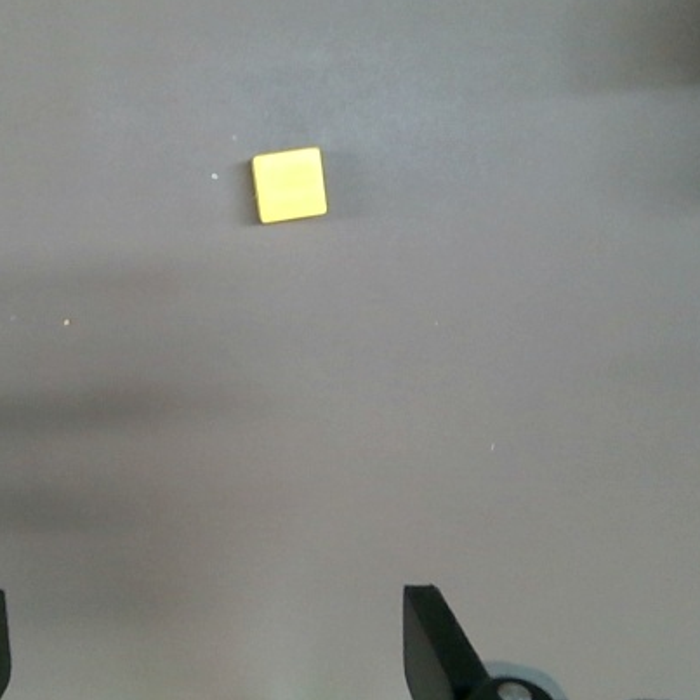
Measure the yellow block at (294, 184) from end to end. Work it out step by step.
Real span ≈ 5.2 cm
Endpoints: (255, 190), (324, 180)
Span in the image = √((324 − 255)² + (190 − 180)²) = 70 px
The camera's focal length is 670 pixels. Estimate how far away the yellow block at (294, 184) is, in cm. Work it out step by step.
Depth = focal length × real span / span in the image = 670 × 5.2 / 70 = 49.8 cm
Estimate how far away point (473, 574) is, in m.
0.64
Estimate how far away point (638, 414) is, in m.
0.60
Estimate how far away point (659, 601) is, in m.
0.65
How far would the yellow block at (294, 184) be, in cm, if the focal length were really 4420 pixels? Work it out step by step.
Depth = focal length × real span / span in the image = 4420 × 5.2 / 70 = 328.3 cm
